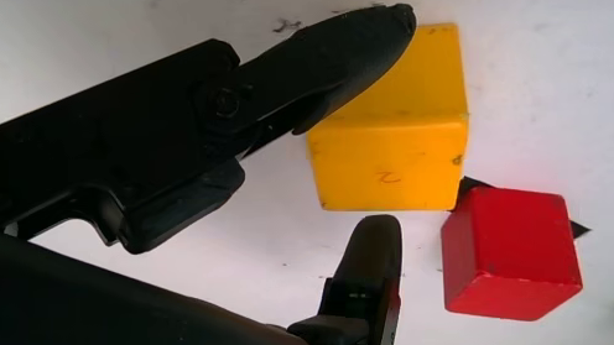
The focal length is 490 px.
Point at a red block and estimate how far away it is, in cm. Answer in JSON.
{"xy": [509, 255], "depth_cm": 21.6}
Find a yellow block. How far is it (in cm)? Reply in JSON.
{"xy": [388, 151], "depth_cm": 15.4}
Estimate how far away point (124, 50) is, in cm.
19.3
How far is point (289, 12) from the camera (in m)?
0.168
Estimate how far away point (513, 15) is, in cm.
15.7
